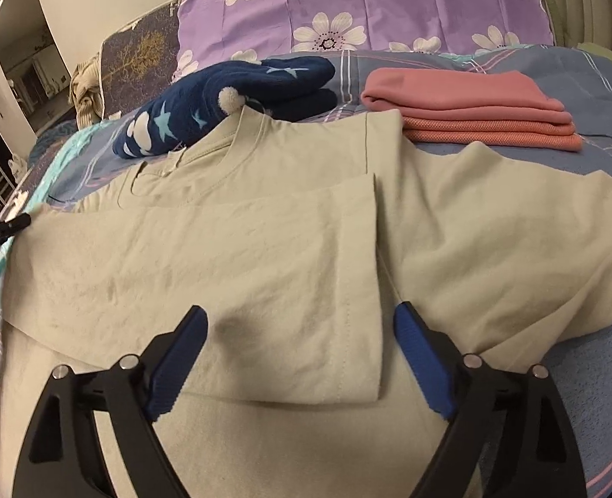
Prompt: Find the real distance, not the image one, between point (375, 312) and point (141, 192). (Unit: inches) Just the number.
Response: 9.8

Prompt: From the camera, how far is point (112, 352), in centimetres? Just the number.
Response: 12.4

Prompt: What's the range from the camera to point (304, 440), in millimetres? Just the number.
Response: 82

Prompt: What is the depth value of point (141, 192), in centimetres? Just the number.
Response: 23.4

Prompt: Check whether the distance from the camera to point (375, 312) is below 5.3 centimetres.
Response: No.

